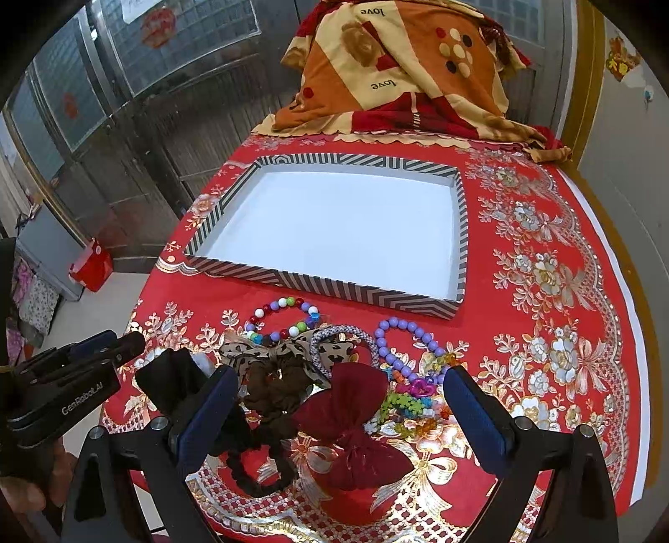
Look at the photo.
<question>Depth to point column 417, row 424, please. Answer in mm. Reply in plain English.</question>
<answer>From where the picture was taken, point column 417, row 424 is about 191 millimeters away.</answer>
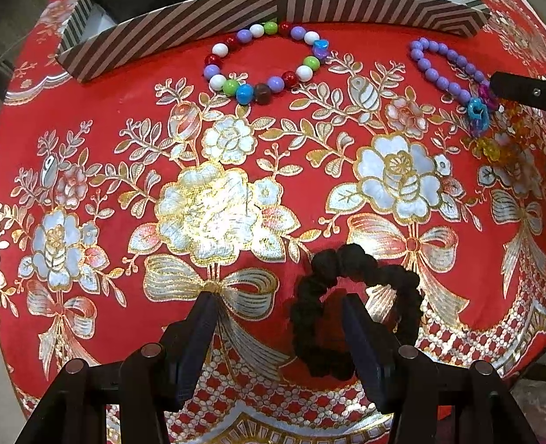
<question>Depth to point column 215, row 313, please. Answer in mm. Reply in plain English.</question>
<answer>From where the picture was taken, point column 215, row 313 is about 111 millimeters away.</answer>
